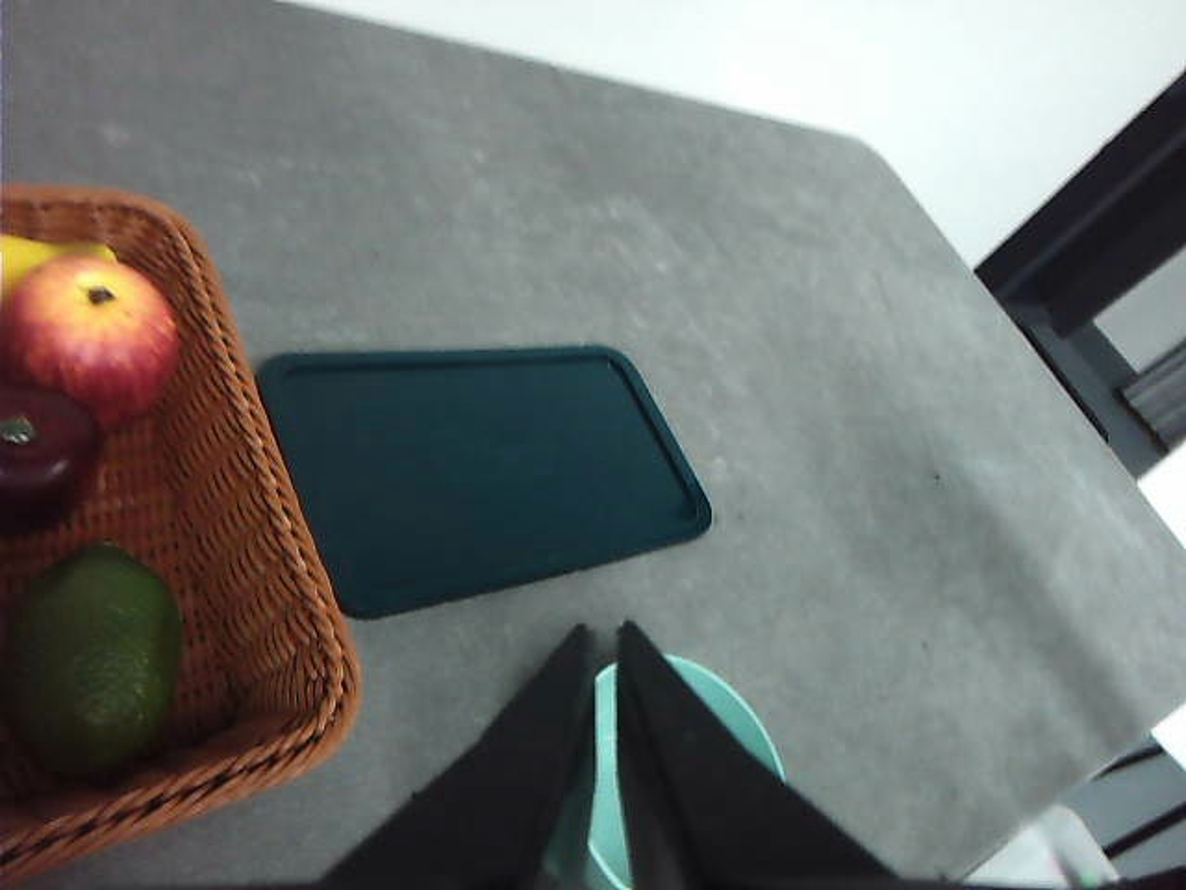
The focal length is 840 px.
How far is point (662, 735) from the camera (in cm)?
8.8
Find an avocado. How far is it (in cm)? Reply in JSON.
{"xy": [91, 653], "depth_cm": 29.3}
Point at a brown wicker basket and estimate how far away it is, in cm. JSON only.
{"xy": [280, 614], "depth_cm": 34.4}
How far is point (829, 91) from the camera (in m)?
1.03
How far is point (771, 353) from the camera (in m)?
0.73
